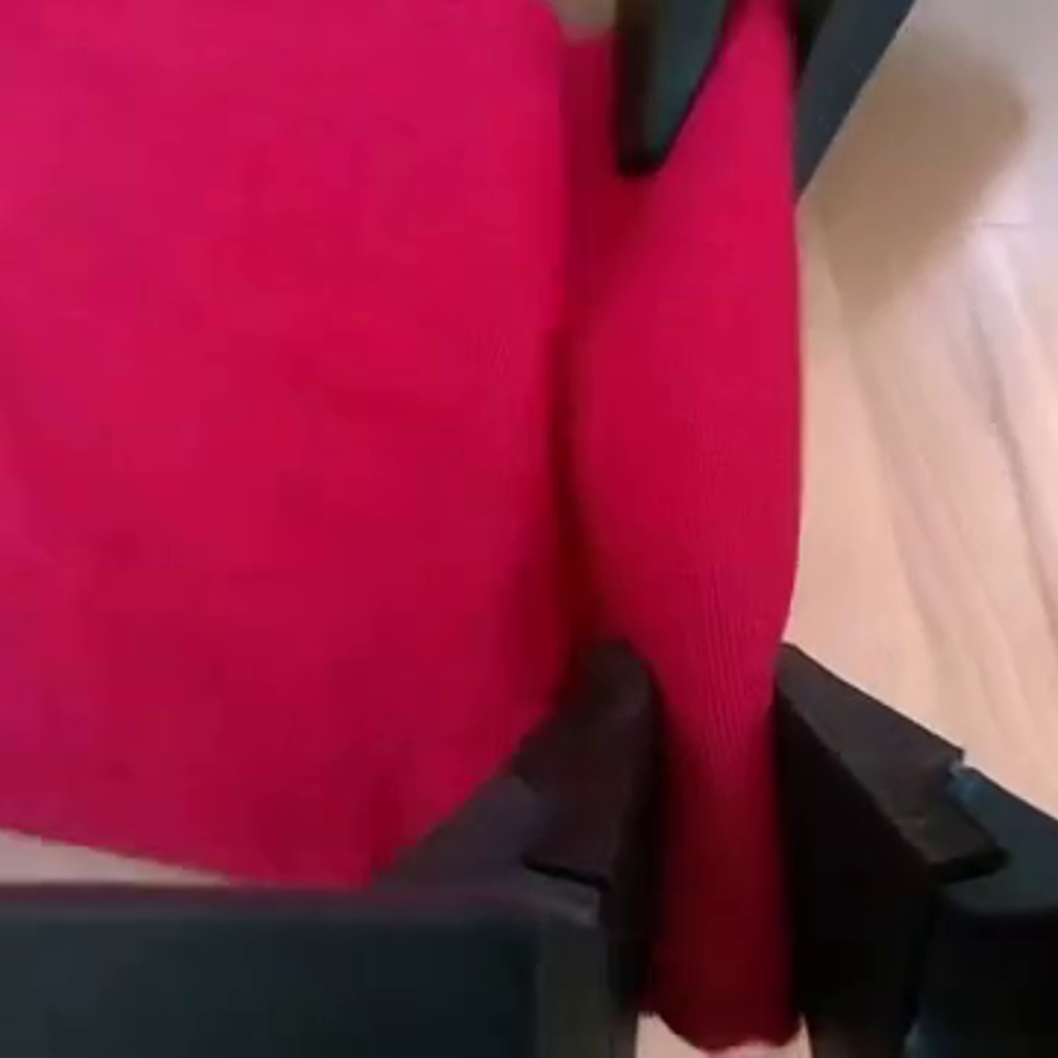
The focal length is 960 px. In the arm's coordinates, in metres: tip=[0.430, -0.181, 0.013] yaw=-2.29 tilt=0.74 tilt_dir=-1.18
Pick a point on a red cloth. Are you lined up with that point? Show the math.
Red cloth: pixel (210, 362)
Where the gripper would land, going straight down: (626, 726)
Offset right in the image ≈ -0.057 m
Offset up in the image ≈ 0.044 m
Image right, in the arm's axes = (cos(yaw), sin(yaw)) = (cos(-2.29), sin(-2.29)) = (-0.659, -0.752)
Image up, in the arm's axes = (-sin(yaw), cos(yaw)) = (0.752, -0.659)
Move = offset right · image right + offset up · image up = -0.057 · (-0.659, -0.752) + 0.044 · (0.752, -0.659) = (0.071, 0.014) m
New position = tip + move = (0.430, -0.181) + (0.071, 0.014) = (0.501, -0.167) m
Distance to move = √(0.071² + 0.014²) = 0.072 m
Lined up (within 0.02 m)? 0.072 ≥ 0.02, so no
